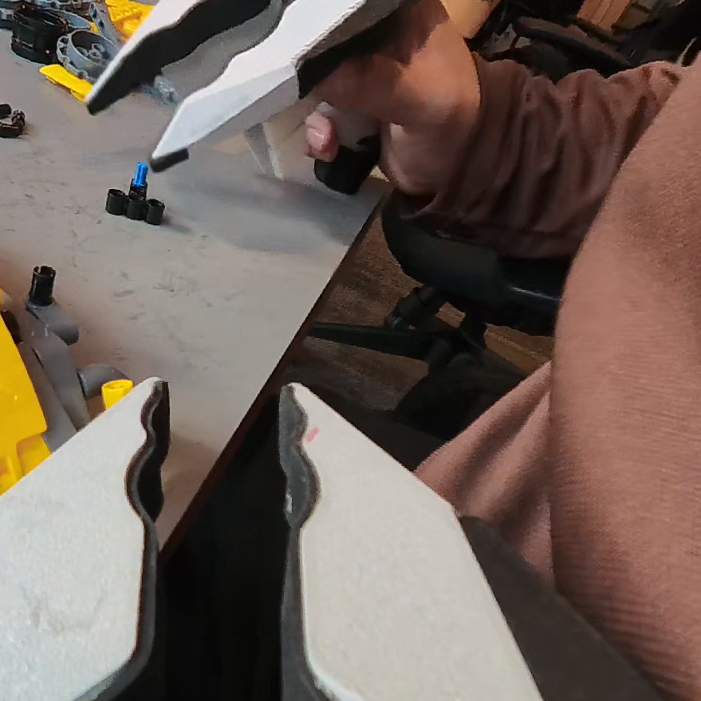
Input: What is the depth value of the spot at x=230, y=354?
[1] 940mm
[2] 106mm
[3] 454mm
[4] 220mm
Output: [4]
Input: Tell me how far it is between the spot at x=506, y=482 and the spot at x=691, y=431.
[1] 67mm
[2] 31mm
[3] 146mm
[4] 14mm
Output: [1]
Input: Work out how far the spot at x=55, y=399 is from the camera's viewpoint.
[1] 130mm
[2] 267mm
Output: [1]
Input: please estimate depth for the spot at x=691, y=431
[1] 332mm
[2] 153mm
Output: [2]
